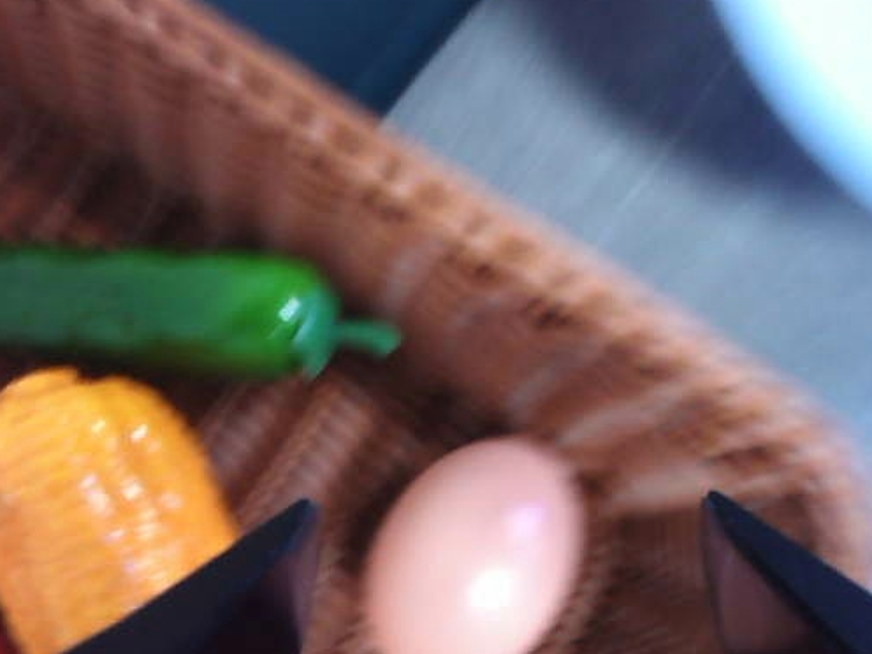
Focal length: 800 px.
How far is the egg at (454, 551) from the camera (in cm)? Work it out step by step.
True span: about 4.5 cm
Opposite edges: (390, 509), (554, 619)
Apparent span = sqrt((554 - 390)^2 + (619 - 509)^2) = 197 px
Depth = focal length * true span / apparent span = 800 * 4.5 / 197 = 18.3 cm
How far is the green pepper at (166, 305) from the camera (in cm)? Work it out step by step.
True span: about 2.6 cm
Opposite edges: (164, 365), (169, 254)
Apparent span = sqrt((169 - 164)^2 + (365 - 254)^2) = 111 px
Depth = focal length * true span / apparent span = 800 * 2.6 / 111 = 18.7 cm
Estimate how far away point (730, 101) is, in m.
0.250
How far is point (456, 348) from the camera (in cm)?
20.1
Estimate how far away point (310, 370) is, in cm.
18.8
